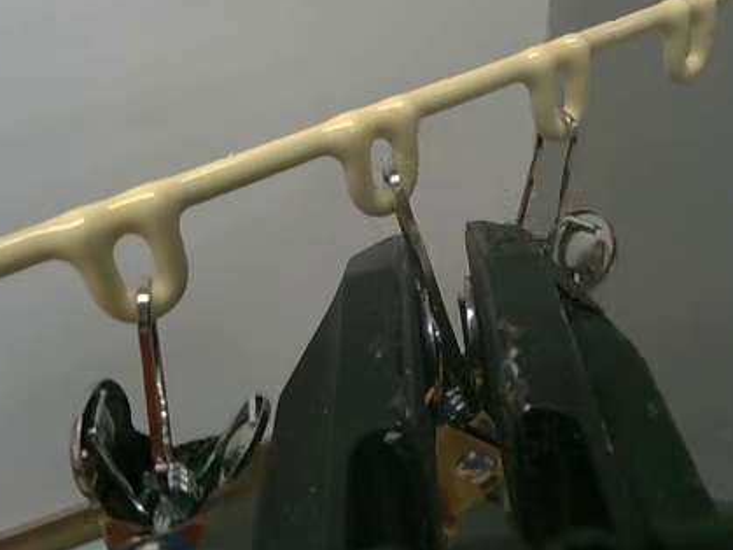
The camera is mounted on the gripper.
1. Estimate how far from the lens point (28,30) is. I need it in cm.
61.9 cm.
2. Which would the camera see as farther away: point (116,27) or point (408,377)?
Point (116,27).
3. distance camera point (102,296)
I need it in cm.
10.5 cm.
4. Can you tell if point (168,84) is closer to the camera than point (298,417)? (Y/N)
N.
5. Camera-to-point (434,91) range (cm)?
12.0 cm.
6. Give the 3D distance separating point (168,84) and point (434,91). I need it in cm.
64.0 cm.
